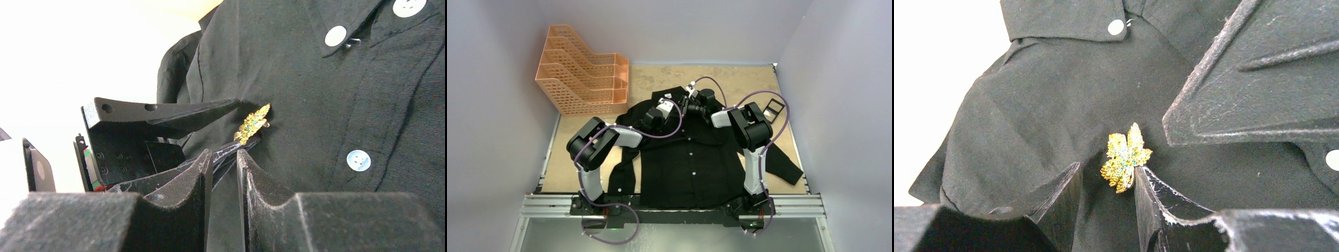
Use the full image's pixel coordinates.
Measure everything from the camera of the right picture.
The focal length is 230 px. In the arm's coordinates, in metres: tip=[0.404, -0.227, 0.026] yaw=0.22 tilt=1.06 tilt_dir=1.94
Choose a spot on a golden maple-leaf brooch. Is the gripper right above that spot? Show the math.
Golden maple-leaf brooch: at (1125, 157)
Spot straight below the gripper: (1108, 166)
Gap right in the image ≈ 0.013 m
Gap up in the image ≈ 0.004 m
Image right, in the arm's axes = (cos(yaw), sin(yaw)) = (cos(0.22), sin(0.22)) = (0.976, 0.218)
Image up, in the arm's axes = (-sin(yaw), cos(yaw)) = (-0.218, 0.976)
Move = gap right * image right + gap up * image up = 0.013 * (0.976, 0.218) + 0.004 * (-0.218, 0.976) = (0.012, 0.007) m
Target = tip + move = (0.404, -0.227) + (0.012, 0.007) = (0.416, -0.220) m
Distance to move = sqrt(0.012^2 + 0.007^2) = 0.014 m
Lined up (within 0.02 m)? 0.014 < 0.02, so yes
